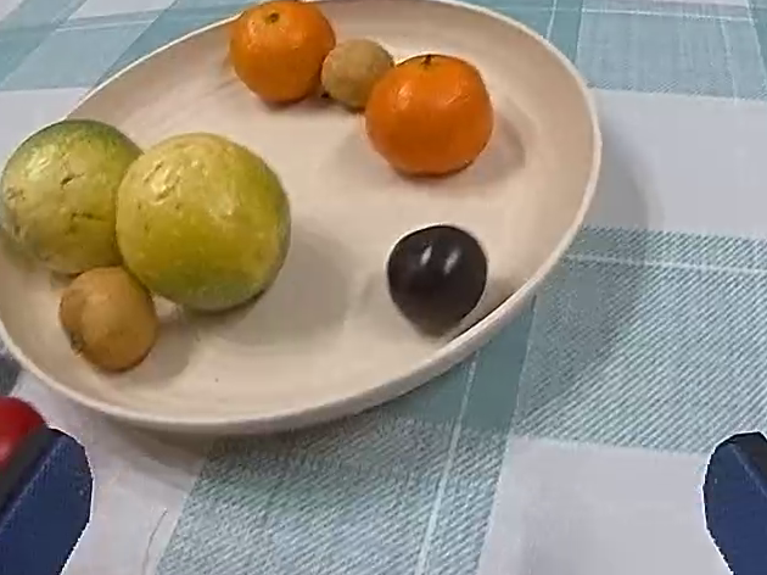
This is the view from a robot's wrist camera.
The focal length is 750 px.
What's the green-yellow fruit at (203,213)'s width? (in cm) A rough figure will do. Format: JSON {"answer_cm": 5}
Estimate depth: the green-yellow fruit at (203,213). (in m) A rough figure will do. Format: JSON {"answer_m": 0.18}
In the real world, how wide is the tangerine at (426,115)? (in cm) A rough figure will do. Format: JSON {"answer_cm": 4}
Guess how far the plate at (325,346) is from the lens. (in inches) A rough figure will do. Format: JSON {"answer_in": 8}
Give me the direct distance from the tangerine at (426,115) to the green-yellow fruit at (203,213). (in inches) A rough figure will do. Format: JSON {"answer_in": 3}
